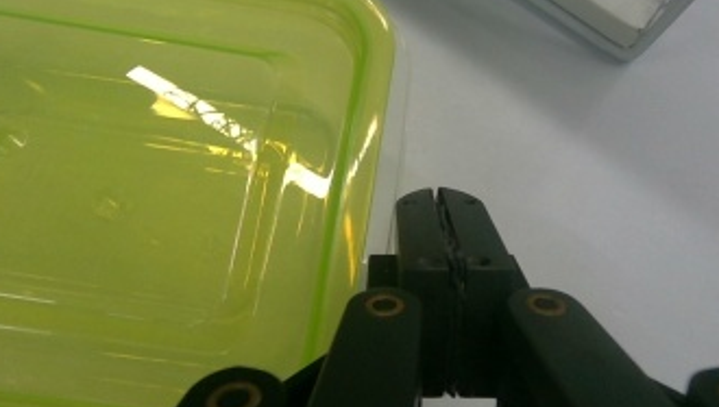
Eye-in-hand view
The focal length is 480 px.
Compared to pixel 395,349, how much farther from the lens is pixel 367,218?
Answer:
8.0 cm
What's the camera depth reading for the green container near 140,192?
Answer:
14.3 cm
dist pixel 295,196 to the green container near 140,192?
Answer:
4.5 cm
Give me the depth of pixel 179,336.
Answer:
12.4 cm
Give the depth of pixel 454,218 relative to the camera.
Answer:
9.3 cm
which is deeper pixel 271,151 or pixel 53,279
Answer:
Pixel 271,151
